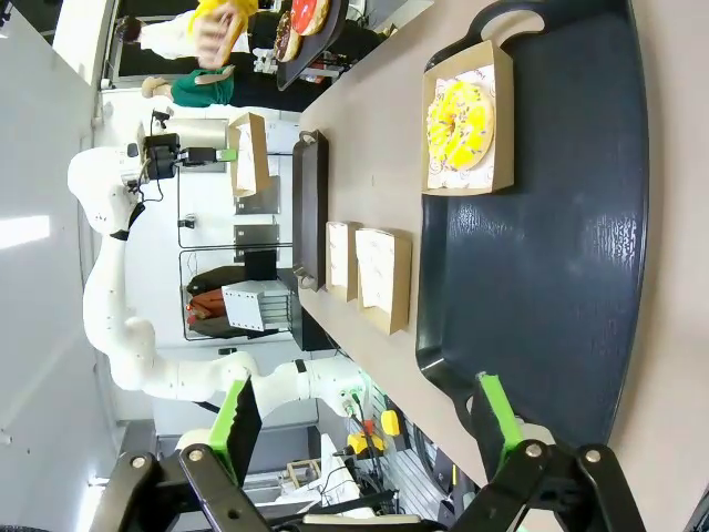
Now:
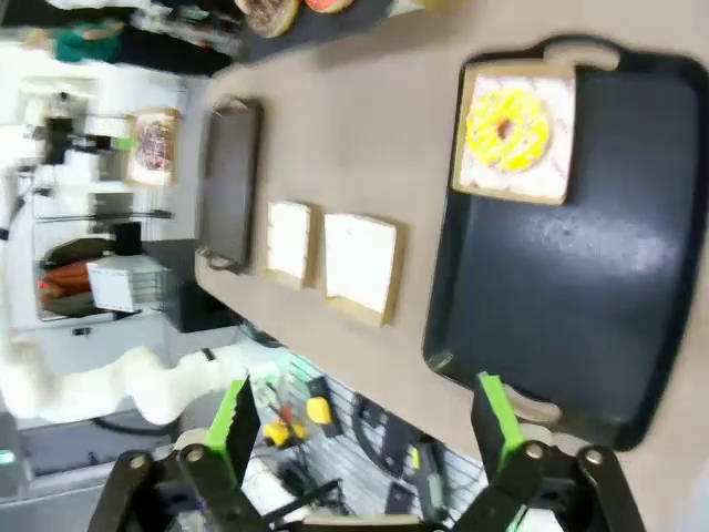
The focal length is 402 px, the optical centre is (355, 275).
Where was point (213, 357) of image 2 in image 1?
[305, 368]
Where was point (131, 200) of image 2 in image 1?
[276, 231]
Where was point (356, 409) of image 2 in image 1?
hidden
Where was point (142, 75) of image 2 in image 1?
[274, 114]
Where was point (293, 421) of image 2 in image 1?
[373, 433]
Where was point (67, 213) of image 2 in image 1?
[211, 243]
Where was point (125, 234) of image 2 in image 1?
[258, 260]
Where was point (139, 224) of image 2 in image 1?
[274, 252]
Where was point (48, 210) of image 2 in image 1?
[192, 239]
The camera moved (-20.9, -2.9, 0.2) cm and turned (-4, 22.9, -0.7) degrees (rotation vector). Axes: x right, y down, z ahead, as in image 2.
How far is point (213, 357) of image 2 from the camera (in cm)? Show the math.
In image 1: (305, 368)
Lens distortion: too large to triangulate
Depth by eye: about 97.7 cm
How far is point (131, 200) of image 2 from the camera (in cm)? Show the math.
In image 1: (276, 231)
Lens distortion: too large to triangulate
Depth by eye: about 360.9 cm
